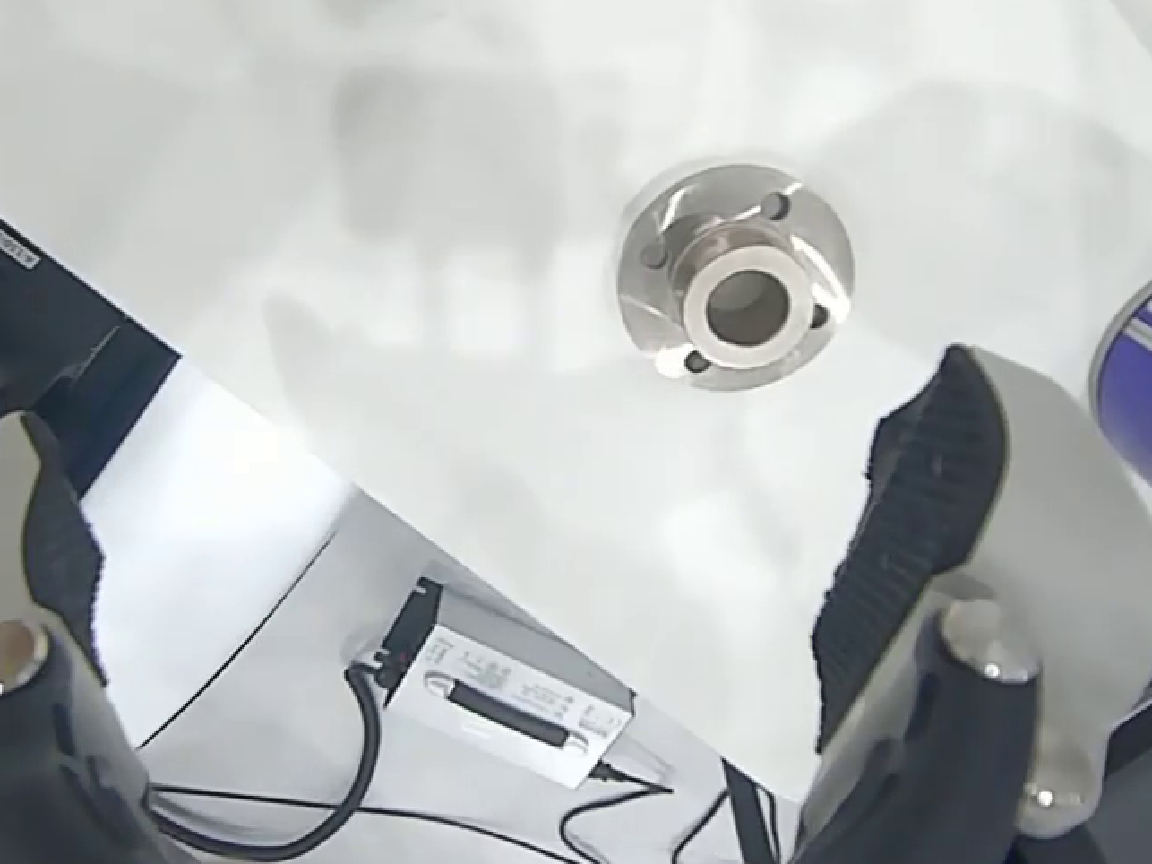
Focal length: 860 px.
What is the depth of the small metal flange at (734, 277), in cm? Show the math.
True span ~ 5.8 cm
Opposite edges: (613, 277), (853, 277)
Span in the image = 853 - 613 = 240 px
Distance from the camera = focal length * true span / span in the image = 860 * 5.8 / 240 = 20.8 cm
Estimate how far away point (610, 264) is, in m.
0.215
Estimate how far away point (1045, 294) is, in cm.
20.7
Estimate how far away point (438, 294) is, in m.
0.223
